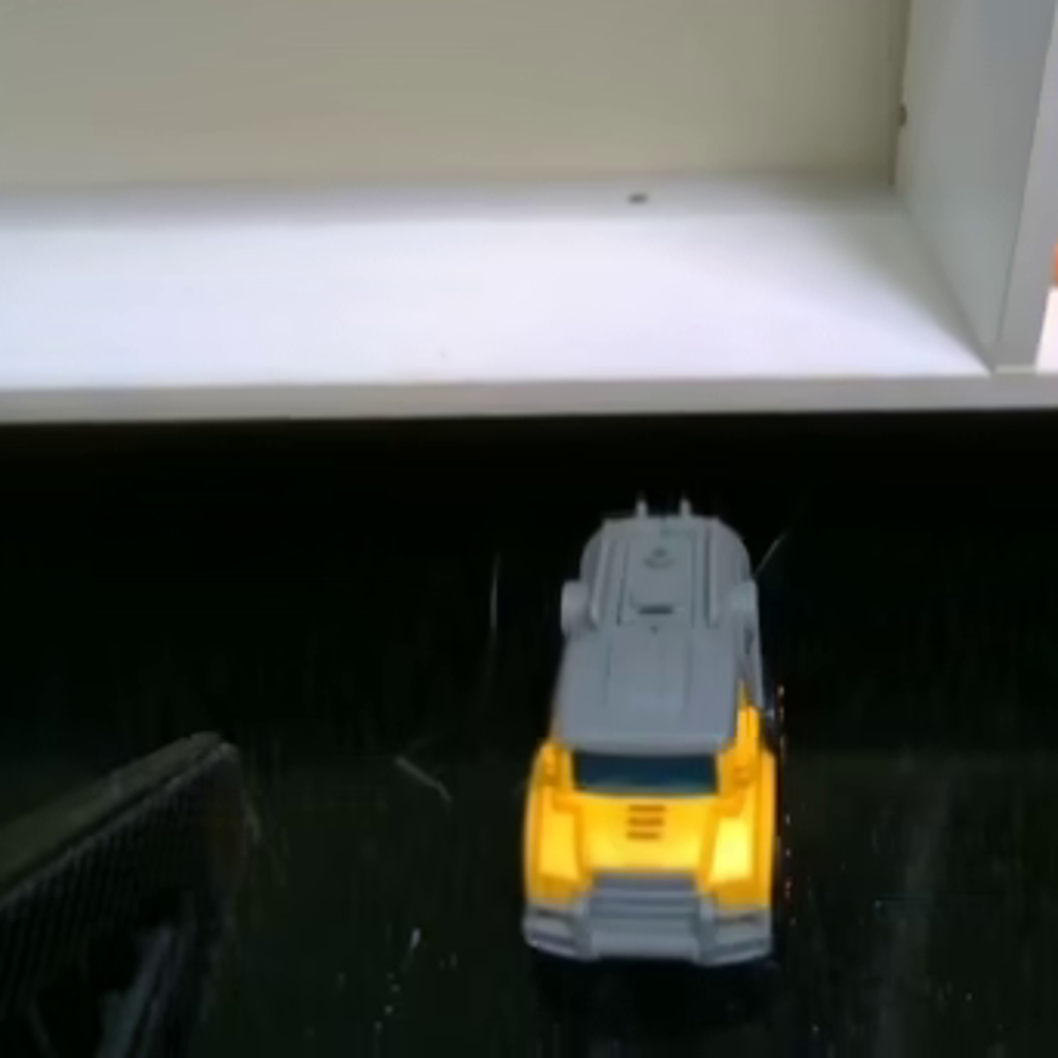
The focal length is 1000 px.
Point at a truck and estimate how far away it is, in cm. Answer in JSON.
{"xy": [646, 840], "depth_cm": 21.6}
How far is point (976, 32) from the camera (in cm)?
30.8
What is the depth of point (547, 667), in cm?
32.8
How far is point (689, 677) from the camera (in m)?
0.22
